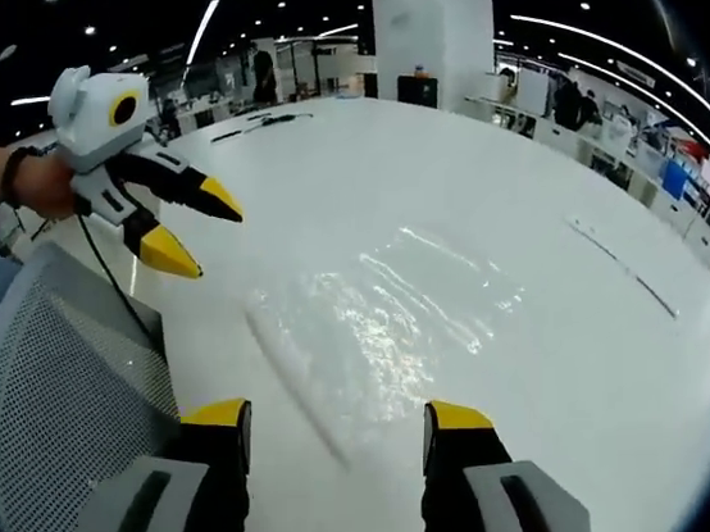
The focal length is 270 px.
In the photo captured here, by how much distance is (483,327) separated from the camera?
0.222m

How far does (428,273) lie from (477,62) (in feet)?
9.827

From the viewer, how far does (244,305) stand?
0.249m

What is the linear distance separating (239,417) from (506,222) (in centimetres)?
40.1

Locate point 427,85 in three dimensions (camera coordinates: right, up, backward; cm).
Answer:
(69.5, 166.6, -202.5)

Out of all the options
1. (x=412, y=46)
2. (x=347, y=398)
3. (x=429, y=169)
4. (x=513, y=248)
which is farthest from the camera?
(x=412, y=46)

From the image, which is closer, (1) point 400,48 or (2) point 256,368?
(2) point 256,368

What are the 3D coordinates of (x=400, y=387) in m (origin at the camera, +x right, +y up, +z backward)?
(0.035, -0.091, -0.186)

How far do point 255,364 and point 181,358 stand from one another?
0.077m

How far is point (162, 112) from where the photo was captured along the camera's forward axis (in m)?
3.603

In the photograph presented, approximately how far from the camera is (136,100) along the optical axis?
0.417 feet

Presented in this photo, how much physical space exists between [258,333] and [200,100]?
5.474 m

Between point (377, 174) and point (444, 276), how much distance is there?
0.270 meters

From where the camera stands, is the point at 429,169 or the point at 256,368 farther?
the point at 429,169

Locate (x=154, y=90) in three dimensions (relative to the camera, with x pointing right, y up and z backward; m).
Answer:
(-3.881, 3.565, -3.370)

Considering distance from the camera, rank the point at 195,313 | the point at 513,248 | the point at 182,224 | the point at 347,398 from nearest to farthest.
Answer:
1. the point at 347,398
2. the point at 195,313
3. the point at 513,248
4. the point at 182,224

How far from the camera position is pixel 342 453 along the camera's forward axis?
149 mm

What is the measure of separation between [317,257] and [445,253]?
14.8 centimetres

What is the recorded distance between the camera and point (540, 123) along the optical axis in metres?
1.609

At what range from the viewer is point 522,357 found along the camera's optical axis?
0.195 m

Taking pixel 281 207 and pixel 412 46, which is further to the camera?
pixel 412 46

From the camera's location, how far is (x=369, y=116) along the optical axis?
3.097 feet

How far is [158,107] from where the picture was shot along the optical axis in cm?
354.9
